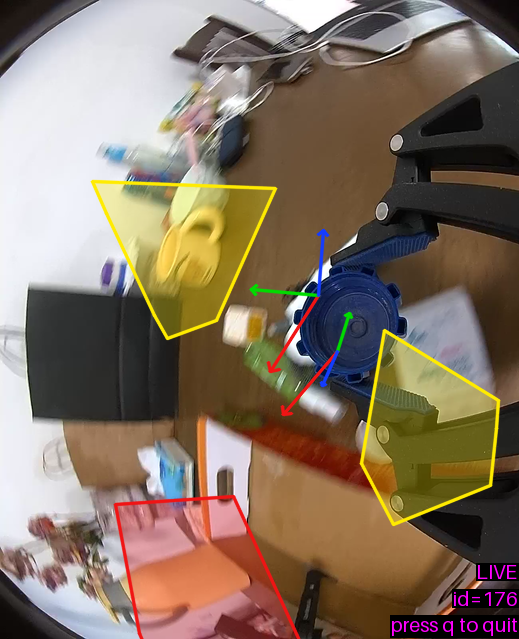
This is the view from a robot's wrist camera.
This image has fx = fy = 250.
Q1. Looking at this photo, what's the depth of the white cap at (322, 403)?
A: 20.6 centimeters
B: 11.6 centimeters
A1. A

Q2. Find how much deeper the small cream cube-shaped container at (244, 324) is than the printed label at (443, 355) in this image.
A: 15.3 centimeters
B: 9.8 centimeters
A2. A

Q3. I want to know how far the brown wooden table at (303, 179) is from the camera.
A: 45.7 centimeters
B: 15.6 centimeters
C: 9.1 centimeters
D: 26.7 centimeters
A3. D

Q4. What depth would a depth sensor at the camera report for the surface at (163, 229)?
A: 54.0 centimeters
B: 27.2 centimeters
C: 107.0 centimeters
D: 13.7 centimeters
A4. A

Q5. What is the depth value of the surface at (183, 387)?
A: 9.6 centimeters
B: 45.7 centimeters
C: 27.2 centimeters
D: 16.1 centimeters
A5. B

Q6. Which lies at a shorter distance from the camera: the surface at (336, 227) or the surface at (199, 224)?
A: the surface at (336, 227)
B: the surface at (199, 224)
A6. A

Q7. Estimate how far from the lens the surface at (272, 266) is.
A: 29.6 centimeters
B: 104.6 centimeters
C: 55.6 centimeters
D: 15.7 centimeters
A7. A

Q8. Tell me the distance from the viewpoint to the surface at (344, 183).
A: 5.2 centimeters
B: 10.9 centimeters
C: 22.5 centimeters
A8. C

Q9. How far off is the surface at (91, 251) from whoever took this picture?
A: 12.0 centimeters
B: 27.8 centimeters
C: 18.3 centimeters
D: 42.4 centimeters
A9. D

